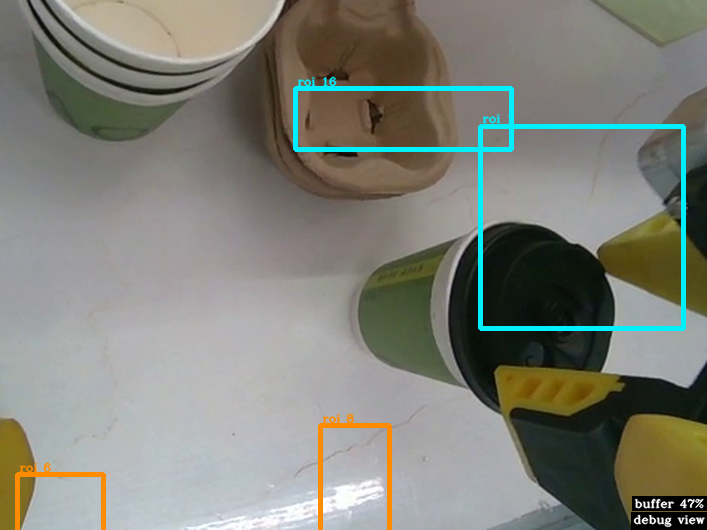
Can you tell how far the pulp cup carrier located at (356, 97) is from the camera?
0.346 m.

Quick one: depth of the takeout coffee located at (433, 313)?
0.270 m.

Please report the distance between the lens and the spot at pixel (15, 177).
0.275 m.

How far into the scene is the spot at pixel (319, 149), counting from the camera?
0.332 m.

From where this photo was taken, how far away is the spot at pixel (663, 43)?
0.544 m.

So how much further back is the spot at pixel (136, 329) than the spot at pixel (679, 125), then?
0.136 m.

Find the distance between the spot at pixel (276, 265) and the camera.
0.340 m.

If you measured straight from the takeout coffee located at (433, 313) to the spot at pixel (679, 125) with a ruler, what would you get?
0.134 m.

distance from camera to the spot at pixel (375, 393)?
0.366 m.

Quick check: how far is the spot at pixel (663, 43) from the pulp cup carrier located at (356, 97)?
0.361 m.

